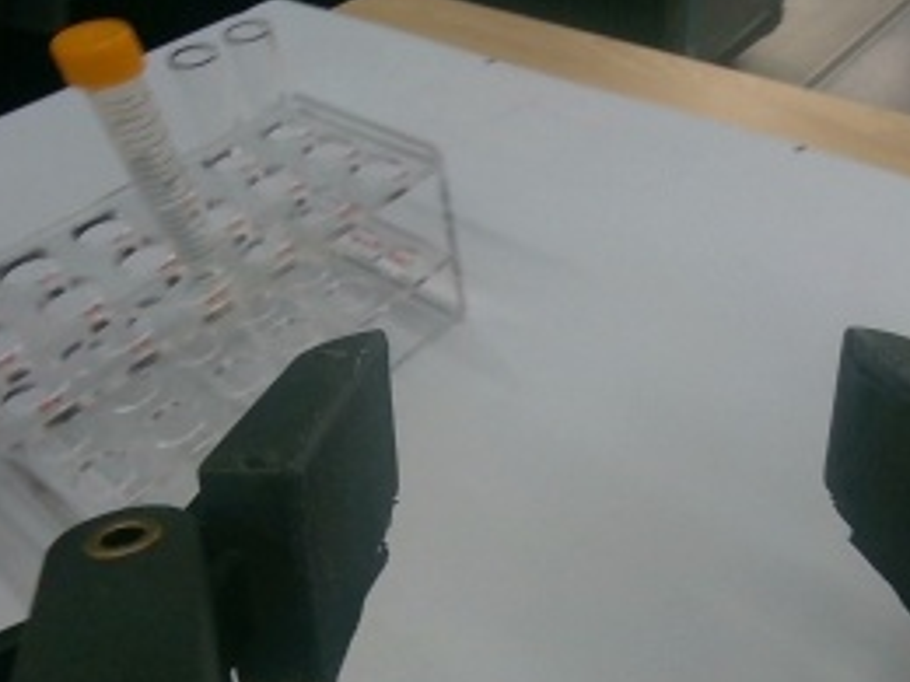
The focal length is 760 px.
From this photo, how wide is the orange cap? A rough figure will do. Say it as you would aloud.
two centimetres
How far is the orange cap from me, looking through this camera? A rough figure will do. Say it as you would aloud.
twenty centimetres
